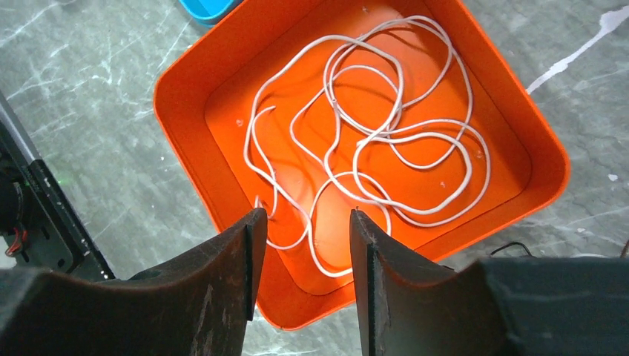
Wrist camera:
More than 4 inches between the camera and pixel (575, 105)?

yes

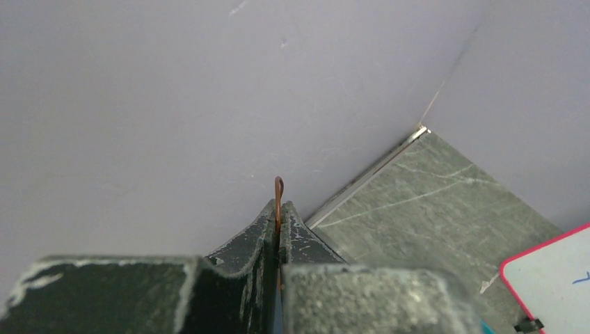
More than 30 inches between the camera and pixel (405, 23)?

no

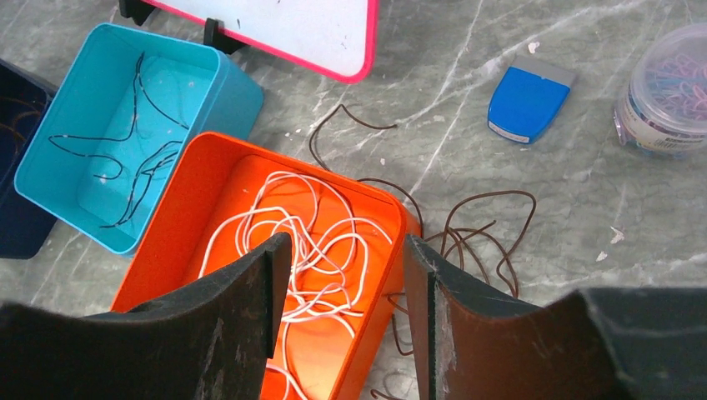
More than 6 inches between the camera and pixel (378, 167)?

yes

